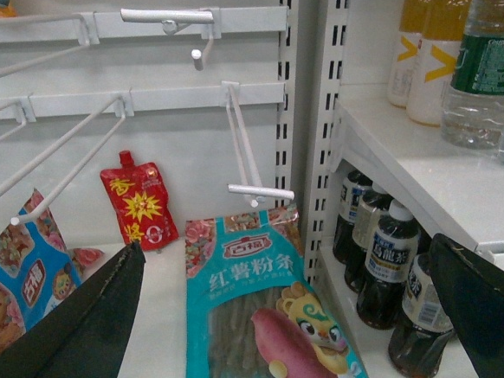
From the viewpoint of this photo, the snack bag at pixel <259, 323> is 41.5 cm away.
Before approaching the snack bag at pixel <259, 323>, the arm must first move 0.1 cm to the left and 28.9 cm down.
